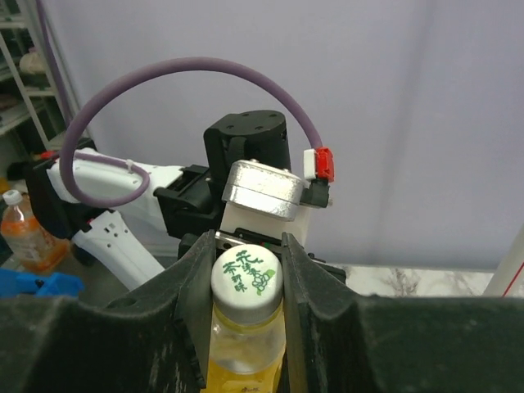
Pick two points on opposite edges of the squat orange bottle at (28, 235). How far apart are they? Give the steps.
Physical size ≈ 17.0 cm
Opposite edges: (5, 211), (56, 265)
Apparent size = √((56 − 5)² + (265 − 211)²) = 74 px
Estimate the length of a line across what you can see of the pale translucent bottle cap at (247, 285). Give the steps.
Physical size ≈ 2.9 cm
Opposite edges: (247, 245), (247, 324)
Apparent size = 324 − 245 = 79 px
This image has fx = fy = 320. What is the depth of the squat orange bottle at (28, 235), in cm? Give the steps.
Distance from the camera = focal length × physical size ÷ apparent size = 320 × 17.0 ÷ 74 = 73.5 cm
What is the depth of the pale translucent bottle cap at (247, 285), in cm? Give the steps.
Distance from the camera = focal length × physical size ÷ apparent size = 320 × 2.9 ÷ 79 = 11.7 cm
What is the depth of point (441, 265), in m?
0.792
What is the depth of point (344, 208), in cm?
71.9
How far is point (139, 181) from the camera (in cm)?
35.5
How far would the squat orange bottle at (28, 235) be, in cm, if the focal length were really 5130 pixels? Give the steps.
Distance from the camera = focal length × physical size ÷ apparent size = 5130 × 17.0 ÷ 74 = 1178.5 cm
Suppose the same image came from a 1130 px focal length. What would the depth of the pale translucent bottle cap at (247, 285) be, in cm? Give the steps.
Distance from the camera = focal length × physical size ÷ apparent size = 1130 × 2.9 ÷ 79 = 41.5 cm
